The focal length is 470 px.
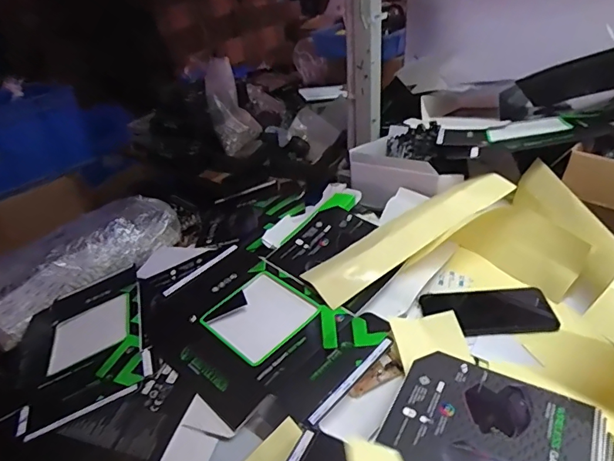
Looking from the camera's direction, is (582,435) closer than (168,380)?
Yes

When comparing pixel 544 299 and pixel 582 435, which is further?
pixel 544 299

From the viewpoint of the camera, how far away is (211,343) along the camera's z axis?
61.3cm

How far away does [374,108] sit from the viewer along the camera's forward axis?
0.988 m

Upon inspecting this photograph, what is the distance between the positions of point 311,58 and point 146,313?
111.5 cm

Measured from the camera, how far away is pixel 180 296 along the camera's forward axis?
69.7cm

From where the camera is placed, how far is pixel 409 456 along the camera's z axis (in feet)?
1.500

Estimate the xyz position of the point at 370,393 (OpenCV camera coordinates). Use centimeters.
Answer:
(7.3, 18.9, 55.1)

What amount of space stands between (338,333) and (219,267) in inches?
9.00

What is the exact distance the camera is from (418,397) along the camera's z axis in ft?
1.691

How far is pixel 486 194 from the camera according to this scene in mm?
727

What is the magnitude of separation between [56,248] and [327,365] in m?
0.536

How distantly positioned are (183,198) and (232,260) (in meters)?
0.533

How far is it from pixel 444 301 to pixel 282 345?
244 mm

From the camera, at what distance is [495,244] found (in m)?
0.722

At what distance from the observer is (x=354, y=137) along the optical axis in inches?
40.15

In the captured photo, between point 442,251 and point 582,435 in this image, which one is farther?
point 442,251

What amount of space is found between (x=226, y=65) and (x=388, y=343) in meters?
0.772

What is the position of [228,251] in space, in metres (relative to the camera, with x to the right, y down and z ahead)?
(-0.131, 0.034, 0.768)

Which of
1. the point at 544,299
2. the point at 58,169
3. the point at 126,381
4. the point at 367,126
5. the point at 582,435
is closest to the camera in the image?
the point at 582,435

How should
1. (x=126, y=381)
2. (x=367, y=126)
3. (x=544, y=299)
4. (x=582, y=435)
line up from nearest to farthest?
(x=582, y=435)
(x=126, y=381)
(x=544, y=299)
(x=367, y=126)

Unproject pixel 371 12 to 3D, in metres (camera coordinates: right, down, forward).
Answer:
(0.121, -0.408, 0.876)

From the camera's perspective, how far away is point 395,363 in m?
0.575
